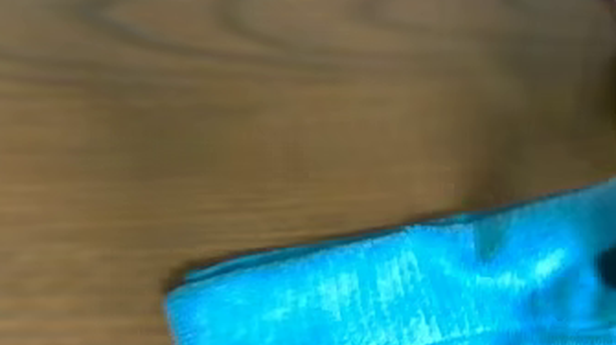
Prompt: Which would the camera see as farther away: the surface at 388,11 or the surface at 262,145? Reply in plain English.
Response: The surface at 388,11 is deeper.

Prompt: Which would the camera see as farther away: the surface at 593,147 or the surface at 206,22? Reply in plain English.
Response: The surface at 593,147 is deeper.

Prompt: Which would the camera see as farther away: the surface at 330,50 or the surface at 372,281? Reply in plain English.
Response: The surface at 330,50 is deeper.

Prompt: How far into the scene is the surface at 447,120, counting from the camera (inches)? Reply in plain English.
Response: The depth is 17.8 inches.

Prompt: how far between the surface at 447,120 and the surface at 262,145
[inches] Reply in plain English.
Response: 5.7 inches

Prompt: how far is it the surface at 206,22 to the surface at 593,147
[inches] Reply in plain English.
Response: It's about 12.0 inches.

